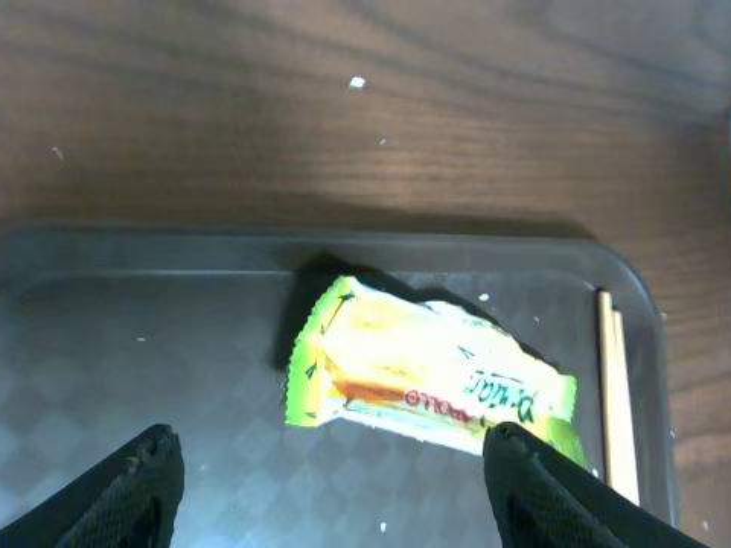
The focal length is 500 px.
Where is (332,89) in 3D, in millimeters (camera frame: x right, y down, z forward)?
(-14, -74, 198)

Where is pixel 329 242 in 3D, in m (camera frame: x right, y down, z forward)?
(-0.014, -0.012, 0.185)

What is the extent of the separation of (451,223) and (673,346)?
15.6cm

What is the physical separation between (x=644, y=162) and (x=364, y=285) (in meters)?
0.190

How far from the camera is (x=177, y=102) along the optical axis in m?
0.170

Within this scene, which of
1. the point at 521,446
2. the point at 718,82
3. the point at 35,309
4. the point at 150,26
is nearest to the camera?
the point at 521,446

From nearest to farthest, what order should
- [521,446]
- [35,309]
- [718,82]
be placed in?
[521,446] → [35,309] → [718,82]

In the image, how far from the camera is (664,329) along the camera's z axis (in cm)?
27.7

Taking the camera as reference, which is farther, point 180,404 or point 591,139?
point 591,139

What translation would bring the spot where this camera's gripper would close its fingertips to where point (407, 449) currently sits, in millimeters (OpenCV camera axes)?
(24, 35, 101)

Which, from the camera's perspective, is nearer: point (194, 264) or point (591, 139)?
point (194, 264)

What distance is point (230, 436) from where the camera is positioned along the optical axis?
0.546 ft

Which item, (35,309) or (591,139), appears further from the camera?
(591,139)

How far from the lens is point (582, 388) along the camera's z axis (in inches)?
9.49

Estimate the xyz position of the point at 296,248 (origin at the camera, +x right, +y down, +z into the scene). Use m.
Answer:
(-0.026, -0.009, 0.180)

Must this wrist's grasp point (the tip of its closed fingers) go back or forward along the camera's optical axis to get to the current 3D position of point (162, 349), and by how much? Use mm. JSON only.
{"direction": "forward", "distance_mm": 64}

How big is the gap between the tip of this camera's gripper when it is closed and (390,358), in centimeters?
8.4

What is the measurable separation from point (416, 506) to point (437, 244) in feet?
0.342

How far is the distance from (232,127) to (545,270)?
0.154m

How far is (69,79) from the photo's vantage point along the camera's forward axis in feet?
0.507

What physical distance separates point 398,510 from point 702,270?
0.229m

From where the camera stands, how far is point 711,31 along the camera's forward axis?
1.049 ft

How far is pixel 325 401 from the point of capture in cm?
15.9

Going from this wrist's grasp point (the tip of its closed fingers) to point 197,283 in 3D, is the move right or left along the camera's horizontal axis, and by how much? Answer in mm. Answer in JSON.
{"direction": "left", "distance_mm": 50}

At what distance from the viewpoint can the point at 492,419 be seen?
199mm

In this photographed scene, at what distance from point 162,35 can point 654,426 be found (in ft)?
0.895

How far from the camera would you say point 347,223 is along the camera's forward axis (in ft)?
0.640
